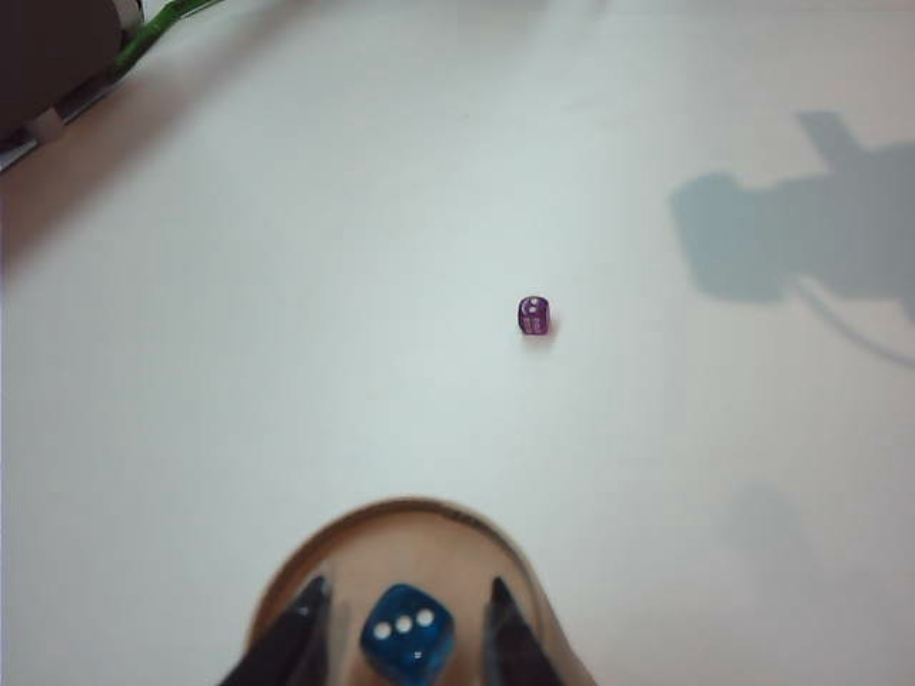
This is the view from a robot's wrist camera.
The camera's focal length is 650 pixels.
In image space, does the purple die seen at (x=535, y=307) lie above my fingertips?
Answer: Yes.
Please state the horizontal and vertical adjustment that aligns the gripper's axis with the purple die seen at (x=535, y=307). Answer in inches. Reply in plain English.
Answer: To line the gripper up with the purple die seen at (x=535, y=307) in its own frame, it should move 1.4 inches to the right and 1.4 inches down.
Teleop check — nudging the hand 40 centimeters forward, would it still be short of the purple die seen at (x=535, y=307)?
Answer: No.
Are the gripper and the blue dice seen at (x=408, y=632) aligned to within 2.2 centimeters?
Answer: Yes.
